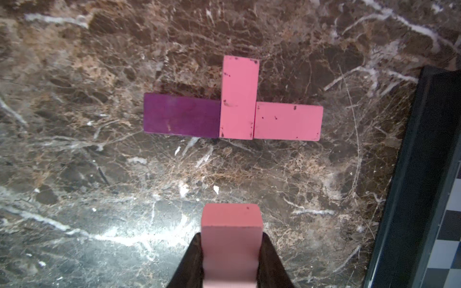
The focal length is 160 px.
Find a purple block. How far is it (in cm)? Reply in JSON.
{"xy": [175, 115], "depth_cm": 12.9}
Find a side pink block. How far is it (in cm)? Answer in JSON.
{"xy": [240, 69], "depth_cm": 12.9}
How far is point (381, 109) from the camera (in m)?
0.165
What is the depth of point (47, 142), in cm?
13.3
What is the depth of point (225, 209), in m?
0.083
